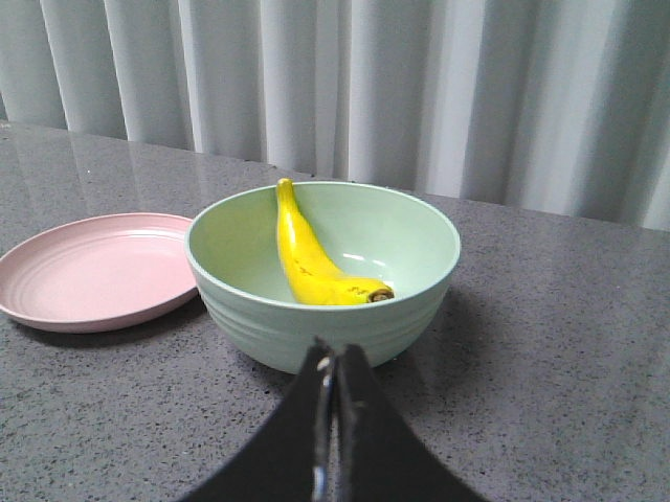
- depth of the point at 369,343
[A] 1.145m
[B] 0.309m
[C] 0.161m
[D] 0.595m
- B
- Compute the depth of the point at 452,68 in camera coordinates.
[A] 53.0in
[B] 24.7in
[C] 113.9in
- B
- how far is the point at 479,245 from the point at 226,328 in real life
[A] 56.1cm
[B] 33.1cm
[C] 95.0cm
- B
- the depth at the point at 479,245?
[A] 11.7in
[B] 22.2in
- B
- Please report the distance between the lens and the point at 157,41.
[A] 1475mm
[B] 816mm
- B
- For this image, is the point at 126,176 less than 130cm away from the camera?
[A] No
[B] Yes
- B
